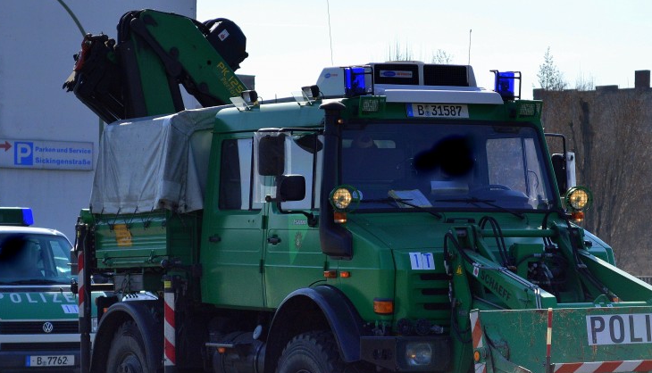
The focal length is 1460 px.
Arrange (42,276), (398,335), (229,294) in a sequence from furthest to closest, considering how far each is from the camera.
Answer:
(42,276)
(229,294)
(398,335)

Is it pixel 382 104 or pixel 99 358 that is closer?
pixel 382 104

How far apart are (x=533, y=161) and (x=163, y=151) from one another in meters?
3.13

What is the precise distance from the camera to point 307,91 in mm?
11025

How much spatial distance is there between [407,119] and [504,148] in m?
0.83

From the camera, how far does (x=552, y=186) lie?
439 inches

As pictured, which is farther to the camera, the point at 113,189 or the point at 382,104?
the point at 113,189

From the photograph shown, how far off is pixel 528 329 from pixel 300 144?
285cm

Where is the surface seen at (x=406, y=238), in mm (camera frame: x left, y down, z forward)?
(-560, 362, 10071)

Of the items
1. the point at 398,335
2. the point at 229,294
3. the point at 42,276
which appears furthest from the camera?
the point at 42,276

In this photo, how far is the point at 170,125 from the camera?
40.2 feet

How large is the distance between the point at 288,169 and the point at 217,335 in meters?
1.80

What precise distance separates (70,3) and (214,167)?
4836cm

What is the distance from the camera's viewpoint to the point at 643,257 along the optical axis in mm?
76633

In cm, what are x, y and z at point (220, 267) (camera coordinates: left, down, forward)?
(86, 66, 1186)

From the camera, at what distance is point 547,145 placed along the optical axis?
11542 mm

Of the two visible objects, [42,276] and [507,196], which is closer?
[507,196]

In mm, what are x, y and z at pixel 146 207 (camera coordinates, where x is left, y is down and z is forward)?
(1530, 180, 12475)

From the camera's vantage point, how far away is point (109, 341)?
43.6ft

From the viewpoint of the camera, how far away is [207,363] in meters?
12.0

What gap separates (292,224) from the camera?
35.8 ft

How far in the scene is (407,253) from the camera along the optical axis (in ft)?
32.3

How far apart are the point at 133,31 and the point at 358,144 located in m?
4.17
